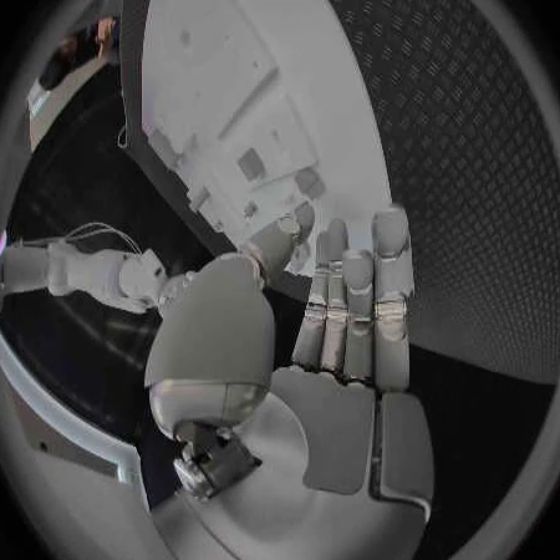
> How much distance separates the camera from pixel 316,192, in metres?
0.15 metres, roughly.
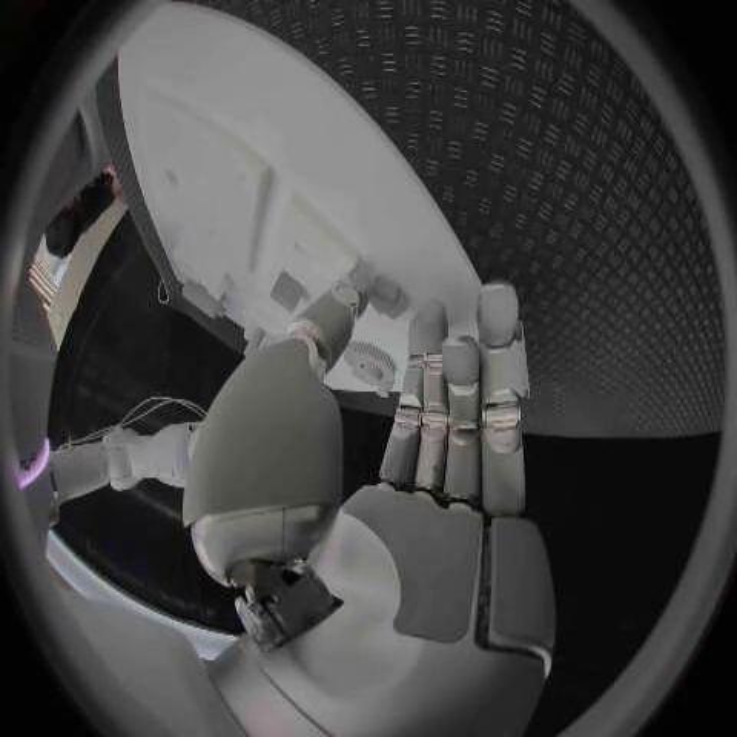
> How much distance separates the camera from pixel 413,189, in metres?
0.08 metres, roughly.
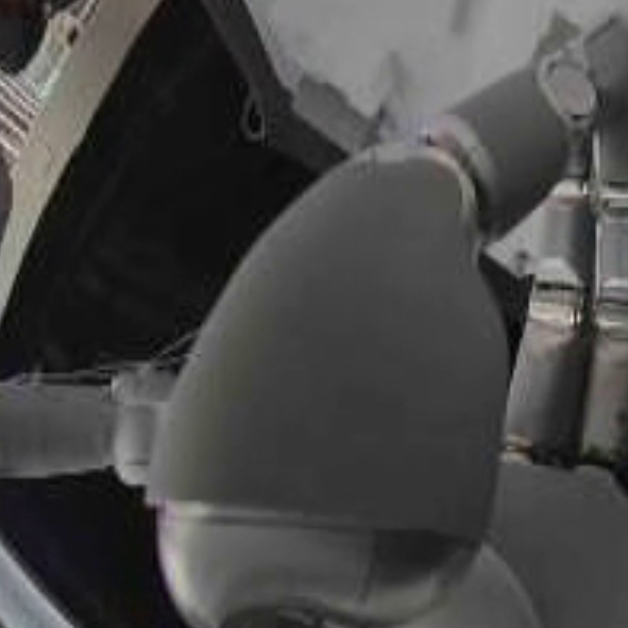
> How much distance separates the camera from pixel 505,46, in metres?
0.12 metres, roughly.
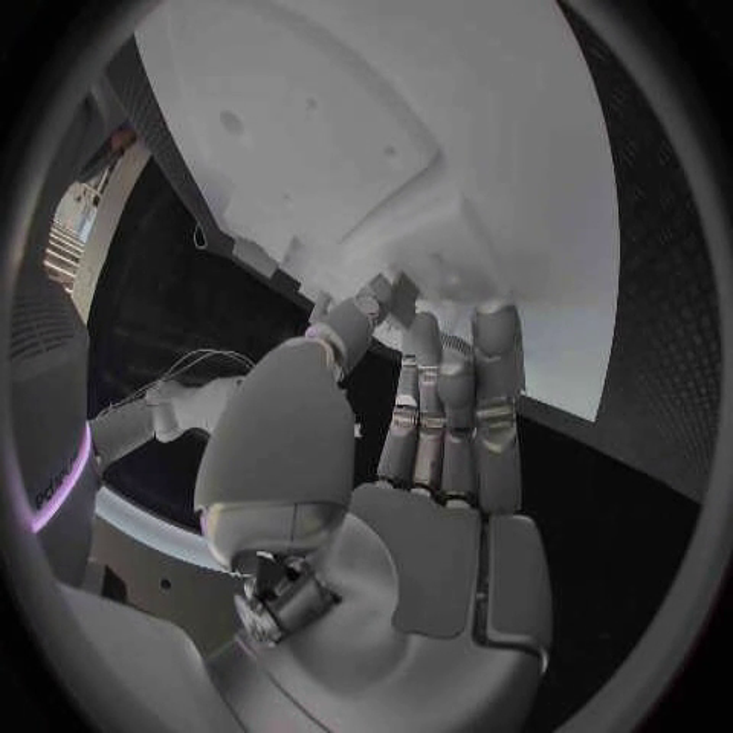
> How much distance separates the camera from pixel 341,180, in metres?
0.08 metres, roughly.
